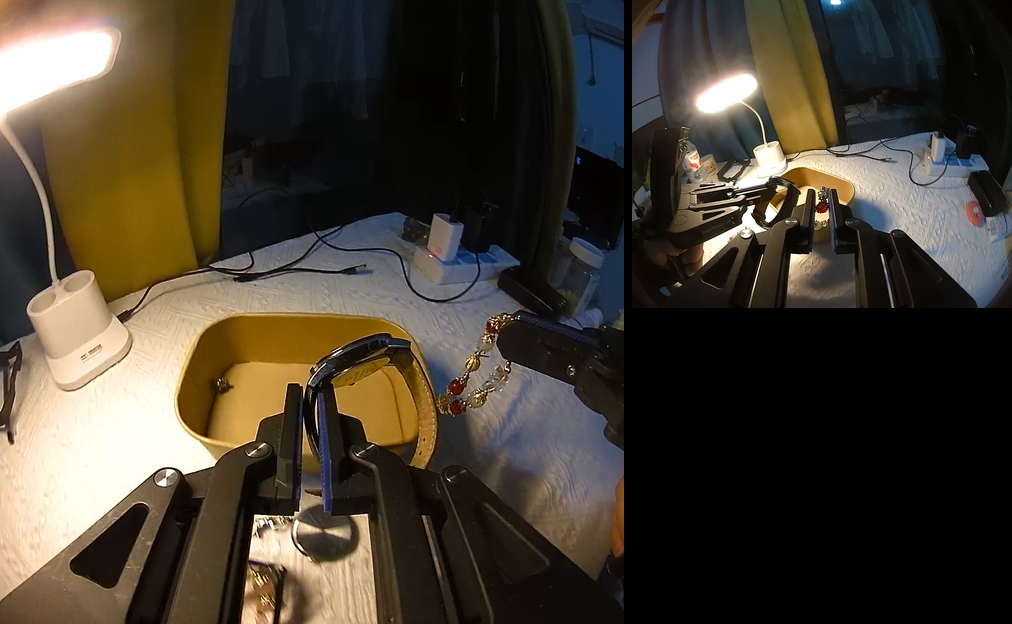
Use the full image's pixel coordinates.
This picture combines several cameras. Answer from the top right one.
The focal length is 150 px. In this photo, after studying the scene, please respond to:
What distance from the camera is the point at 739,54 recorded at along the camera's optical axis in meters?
0.360

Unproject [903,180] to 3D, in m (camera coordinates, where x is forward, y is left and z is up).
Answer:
(0.281, -0.181, -0.052)

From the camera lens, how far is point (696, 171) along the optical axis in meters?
0.305

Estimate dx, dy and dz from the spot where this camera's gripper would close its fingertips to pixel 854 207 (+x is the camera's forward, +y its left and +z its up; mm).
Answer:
(126, -61, -58)

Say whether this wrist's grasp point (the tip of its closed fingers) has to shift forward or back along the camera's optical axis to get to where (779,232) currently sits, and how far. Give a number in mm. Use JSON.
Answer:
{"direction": "back", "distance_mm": 61}

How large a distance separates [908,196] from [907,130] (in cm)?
31.5

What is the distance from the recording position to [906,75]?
370 mm

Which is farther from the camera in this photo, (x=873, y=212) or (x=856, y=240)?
(x=873, y=212)

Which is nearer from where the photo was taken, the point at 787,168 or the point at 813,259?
the point at 813,259

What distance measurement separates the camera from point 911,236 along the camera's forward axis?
16.6 centimetres

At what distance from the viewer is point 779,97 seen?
418mm

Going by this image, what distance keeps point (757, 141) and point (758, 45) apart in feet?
1.148

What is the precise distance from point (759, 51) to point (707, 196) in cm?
43.4

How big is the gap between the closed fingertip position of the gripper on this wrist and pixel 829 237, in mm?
107

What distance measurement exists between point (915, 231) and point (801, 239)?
0.660ft

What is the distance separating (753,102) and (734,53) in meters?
0.209

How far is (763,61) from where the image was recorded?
13.94 inches

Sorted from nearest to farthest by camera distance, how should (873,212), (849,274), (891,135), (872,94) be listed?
(849,274), (873,212), (872,94), (891,135)

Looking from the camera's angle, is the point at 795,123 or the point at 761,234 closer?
the point at 761,234

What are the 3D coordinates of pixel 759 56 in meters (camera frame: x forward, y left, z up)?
(0.349, 0.194, 0.316)

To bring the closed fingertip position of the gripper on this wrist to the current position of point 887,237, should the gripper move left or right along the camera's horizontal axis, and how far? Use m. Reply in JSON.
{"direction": "right", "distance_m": 0.035}

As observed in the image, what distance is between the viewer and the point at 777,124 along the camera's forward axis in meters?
0.481

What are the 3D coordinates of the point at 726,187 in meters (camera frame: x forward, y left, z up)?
(0.163, 0.127, -0.042)

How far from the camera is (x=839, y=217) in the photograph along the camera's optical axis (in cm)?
8.5

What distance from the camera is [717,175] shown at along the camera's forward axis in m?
0.441

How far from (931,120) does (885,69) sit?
0.265m

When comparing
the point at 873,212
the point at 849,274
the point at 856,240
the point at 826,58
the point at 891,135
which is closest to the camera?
the point at 856,240
